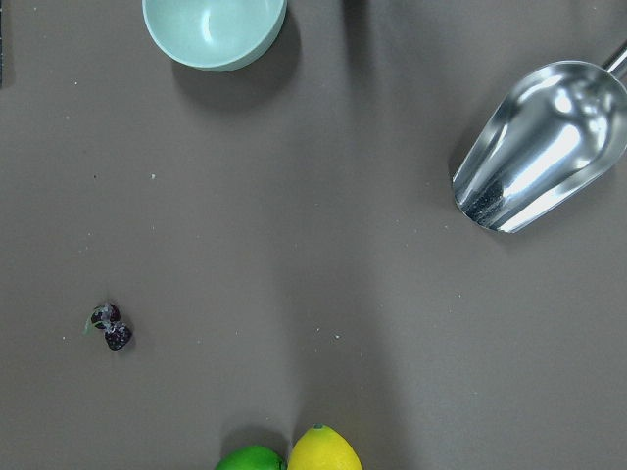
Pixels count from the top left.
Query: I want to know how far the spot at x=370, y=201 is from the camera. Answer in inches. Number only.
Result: 16.6
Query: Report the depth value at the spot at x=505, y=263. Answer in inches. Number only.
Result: 15.7
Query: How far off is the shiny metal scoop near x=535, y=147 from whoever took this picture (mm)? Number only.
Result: 371
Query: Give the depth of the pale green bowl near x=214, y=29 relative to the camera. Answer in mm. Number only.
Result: 447
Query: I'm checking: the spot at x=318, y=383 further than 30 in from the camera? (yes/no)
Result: No.
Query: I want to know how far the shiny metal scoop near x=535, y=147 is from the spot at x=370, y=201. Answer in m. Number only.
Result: 0.144
